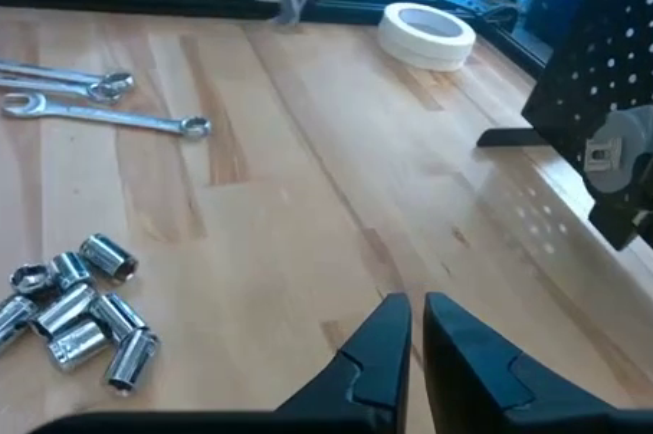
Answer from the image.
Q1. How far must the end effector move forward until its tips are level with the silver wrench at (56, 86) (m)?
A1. I'd say 0.280 m.

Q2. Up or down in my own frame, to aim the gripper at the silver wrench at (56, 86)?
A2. The gripper should go up.

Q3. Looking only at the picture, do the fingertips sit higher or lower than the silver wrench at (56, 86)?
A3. In the picture, the fingertips appear lower than the silver wrench at (56, 86).

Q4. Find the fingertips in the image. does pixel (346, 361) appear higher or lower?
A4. In the image, pixel (346, 361) appears lower than the fingertips.

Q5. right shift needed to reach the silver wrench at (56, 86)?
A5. no

